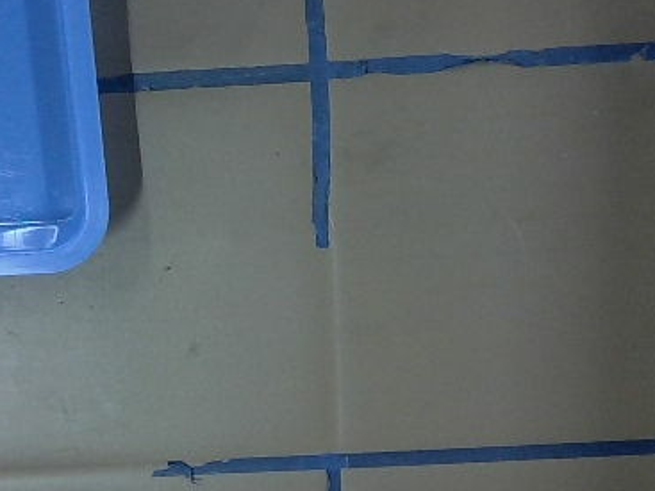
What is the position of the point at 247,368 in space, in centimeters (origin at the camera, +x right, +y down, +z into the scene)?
(-4.9, 7.5, 50.3)

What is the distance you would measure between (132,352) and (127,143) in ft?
0.419

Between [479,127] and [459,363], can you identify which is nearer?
[479,127]

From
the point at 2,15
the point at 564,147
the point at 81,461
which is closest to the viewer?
the point at 2,15

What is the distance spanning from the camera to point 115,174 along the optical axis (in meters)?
0.469

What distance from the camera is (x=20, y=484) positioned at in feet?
1.697

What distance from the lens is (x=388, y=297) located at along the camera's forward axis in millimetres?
496

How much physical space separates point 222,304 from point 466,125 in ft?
0.580

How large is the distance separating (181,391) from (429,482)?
16.6 centimetres

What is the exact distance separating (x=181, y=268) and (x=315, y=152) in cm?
10.5

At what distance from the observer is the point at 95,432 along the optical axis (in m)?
0.510

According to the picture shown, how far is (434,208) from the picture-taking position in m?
0.484

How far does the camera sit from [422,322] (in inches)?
19.72

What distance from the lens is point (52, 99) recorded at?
1.500 feet

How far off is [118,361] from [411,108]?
231 millimetres

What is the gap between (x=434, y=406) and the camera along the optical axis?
51.5cm

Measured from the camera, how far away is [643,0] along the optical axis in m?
0.460

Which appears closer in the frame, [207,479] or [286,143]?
[286,143]

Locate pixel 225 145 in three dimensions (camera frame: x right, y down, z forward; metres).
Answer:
(-0.058, -0.057, 0.469)

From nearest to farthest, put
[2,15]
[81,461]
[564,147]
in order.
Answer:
[2,15]
[564,147]
[81,461]

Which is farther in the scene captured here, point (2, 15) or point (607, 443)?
point (607, 443)

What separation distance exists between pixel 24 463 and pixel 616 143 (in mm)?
407

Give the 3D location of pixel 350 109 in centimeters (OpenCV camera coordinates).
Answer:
(1.3, -7.7, 46.7)
